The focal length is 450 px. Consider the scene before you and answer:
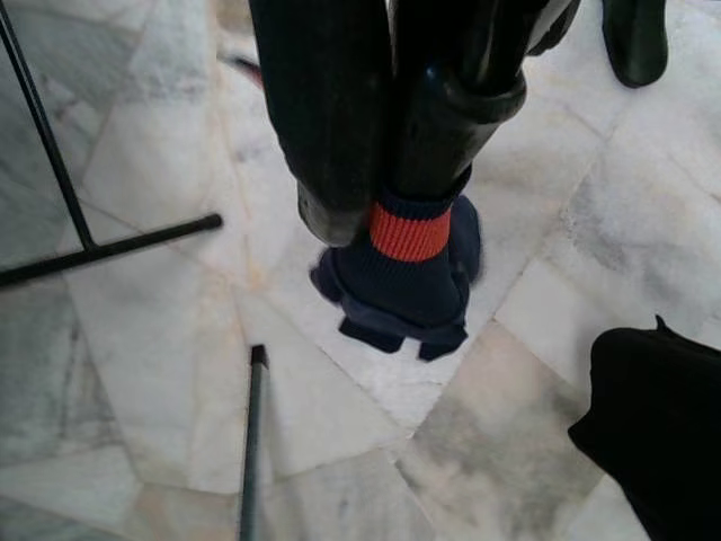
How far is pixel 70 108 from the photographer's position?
644 mm

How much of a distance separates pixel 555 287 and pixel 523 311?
5.8 cm

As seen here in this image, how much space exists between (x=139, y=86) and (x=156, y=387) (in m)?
0.453

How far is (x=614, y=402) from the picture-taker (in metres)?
0.582

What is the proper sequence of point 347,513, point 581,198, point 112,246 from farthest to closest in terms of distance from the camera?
point 347,513 → point 581,198 → point 112,246

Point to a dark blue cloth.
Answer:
(406,289)

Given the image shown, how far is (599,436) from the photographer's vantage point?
23.74 inches

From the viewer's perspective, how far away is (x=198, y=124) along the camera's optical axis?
0.642 m

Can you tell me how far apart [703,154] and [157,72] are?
2.530 feet

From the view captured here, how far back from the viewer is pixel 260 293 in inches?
26.73

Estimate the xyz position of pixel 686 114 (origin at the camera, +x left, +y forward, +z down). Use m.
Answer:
(-0.446, 0.613, -0.223)

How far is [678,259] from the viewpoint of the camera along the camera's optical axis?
64.6 cm

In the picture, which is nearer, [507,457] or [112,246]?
[112,246]

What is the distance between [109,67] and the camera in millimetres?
634

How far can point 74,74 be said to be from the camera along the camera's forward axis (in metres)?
0.636

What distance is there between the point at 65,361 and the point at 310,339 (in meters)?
0.395

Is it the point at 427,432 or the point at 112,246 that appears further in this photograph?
the point at 427,432

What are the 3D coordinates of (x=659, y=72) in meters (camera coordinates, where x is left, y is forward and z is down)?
(-0.391, 0.585, -0.267)
